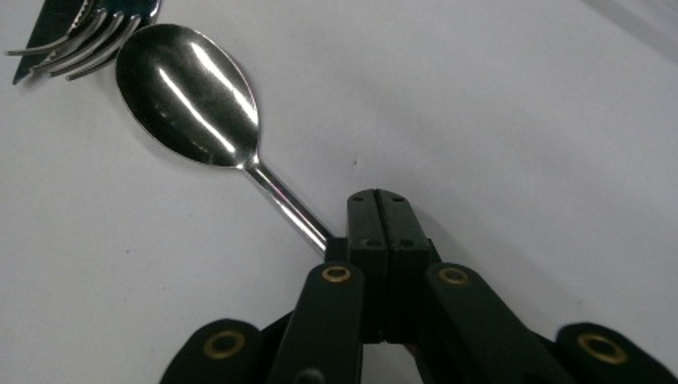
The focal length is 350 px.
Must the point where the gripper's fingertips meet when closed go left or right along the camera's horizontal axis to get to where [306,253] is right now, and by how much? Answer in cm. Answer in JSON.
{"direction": "left", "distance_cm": 1.9}

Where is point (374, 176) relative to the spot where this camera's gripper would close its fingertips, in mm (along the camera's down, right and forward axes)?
(-12, 3, 2)

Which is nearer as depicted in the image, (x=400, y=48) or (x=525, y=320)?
(x=525, y=320)

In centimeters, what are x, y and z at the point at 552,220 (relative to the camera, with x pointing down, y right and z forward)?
(0.9, 6.9, 11.1)

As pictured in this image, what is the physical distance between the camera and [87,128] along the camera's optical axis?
11.7 centimetres

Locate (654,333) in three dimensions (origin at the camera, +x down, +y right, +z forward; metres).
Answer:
(0.042, 0.094, 0.103)

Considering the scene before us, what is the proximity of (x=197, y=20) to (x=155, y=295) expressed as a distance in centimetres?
9.8

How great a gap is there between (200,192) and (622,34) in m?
0.164

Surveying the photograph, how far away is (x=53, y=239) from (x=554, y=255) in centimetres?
15.7

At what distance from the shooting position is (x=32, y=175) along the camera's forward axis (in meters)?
0.112

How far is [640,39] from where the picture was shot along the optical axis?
0.425 feet

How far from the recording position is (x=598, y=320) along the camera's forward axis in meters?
0.105

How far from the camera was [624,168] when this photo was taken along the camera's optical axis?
116mm

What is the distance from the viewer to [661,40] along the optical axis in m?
0.129

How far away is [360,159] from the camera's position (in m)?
0.116

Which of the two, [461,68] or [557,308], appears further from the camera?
[461,68]

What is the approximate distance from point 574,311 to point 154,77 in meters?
0.142

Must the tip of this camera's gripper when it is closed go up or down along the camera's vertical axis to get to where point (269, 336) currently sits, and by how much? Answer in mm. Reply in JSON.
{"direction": "down", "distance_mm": 18}

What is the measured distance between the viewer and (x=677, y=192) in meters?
0.114

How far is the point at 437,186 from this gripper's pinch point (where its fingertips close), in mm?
25

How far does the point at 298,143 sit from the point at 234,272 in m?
0.046

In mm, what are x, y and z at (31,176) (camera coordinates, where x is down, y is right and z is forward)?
(-5, -100, 112)

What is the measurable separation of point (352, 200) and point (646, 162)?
103 millimetres

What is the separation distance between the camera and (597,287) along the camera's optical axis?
0.348ft
